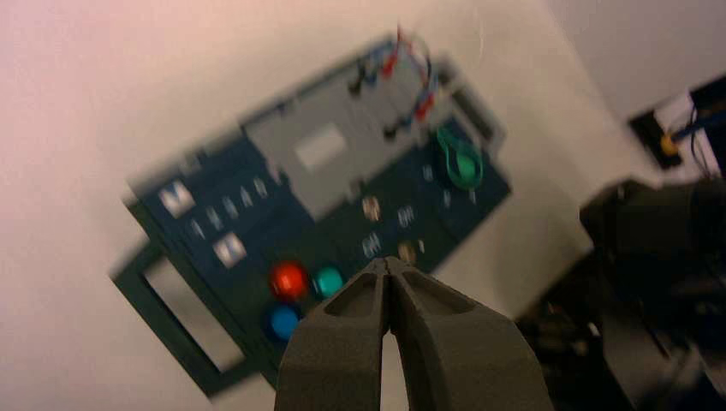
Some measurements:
the surface at <143, 174> distance to camera (inches)	13.2
range to the surface at <574, 221> (inches)	18.0
point-to-point distance the surface at <574, 221>–the surface at <143, 174> (inches)	18.9
